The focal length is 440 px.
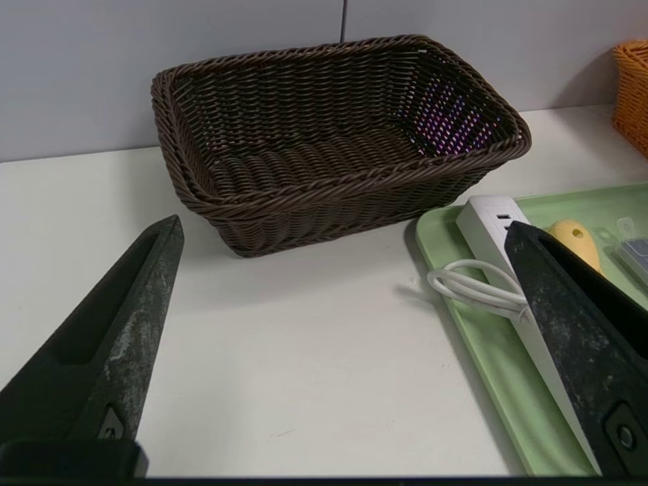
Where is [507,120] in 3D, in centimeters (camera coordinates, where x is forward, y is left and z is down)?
(37.9, -15.8, -10.6)

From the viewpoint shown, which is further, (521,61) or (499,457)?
(521,61)

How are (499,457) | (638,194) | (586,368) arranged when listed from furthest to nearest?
(638,194)
(499,457)
(586,368)

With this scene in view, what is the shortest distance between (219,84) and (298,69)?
0.264 feet

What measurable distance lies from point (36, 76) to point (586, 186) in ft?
1.878

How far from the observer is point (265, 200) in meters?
0.297

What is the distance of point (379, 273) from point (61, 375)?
331mm

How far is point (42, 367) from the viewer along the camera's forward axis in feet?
0.228

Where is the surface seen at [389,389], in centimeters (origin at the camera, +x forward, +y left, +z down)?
(31.6, -4.7, 10.6)

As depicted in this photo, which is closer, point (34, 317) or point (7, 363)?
point (7, 363)

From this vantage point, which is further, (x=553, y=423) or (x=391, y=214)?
(x=391, y=214)

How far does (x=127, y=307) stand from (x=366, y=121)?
0.452m

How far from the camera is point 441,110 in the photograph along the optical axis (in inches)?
17.93

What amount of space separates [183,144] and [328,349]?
0.206 meters

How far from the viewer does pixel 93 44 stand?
0.390m

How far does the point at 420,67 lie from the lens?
0.466m

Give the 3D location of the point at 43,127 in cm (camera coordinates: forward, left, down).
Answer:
(43.8, 29.0, -11.9)

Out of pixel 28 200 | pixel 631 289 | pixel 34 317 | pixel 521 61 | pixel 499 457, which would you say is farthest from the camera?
pixel 521 61

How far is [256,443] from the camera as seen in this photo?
0.286 meters

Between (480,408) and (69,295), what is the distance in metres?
0.335

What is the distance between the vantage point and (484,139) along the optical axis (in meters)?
0.406

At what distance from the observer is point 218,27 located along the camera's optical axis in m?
0.406

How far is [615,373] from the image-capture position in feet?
0.261
